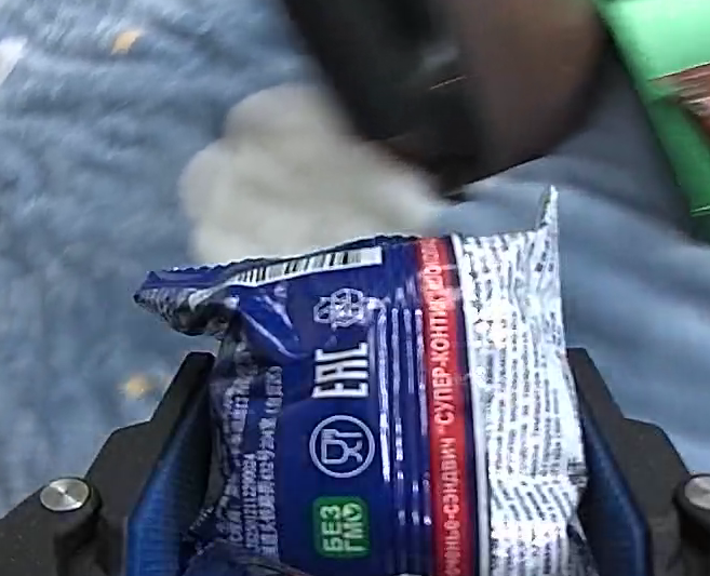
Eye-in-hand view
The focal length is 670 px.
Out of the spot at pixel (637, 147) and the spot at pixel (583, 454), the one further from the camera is the spot at pixel (637, 147).
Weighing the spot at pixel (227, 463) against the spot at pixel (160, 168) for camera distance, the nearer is the spot at pixel (227, 463).
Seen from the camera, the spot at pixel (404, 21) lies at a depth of twenty-three centimetres.
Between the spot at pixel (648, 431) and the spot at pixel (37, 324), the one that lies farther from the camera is the spot at pixel (37, 324).
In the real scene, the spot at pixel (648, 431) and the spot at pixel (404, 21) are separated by nineteen centimetres, point to point.
